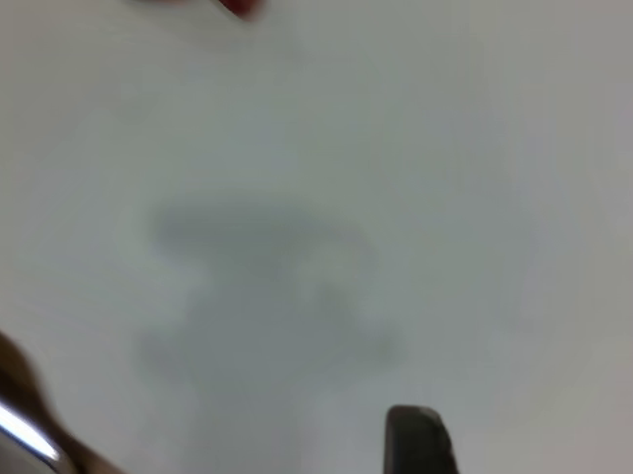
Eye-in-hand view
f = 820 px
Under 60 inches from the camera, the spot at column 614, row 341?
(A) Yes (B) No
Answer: A
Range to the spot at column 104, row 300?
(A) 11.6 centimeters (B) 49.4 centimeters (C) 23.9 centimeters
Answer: B
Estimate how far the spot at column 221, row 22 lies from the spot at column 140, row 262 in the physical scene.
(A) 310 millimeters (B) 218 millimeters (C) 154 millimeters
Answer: C
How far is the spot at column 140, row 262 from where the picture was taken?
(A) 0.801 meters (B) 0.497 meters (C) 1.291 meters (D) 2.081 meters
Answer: B
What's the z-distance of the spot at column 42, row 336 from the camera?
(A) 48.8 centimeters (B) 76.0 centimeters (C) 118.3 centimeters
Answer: A
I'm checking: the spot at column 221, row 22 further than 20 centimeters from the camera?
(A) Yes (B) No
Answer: A
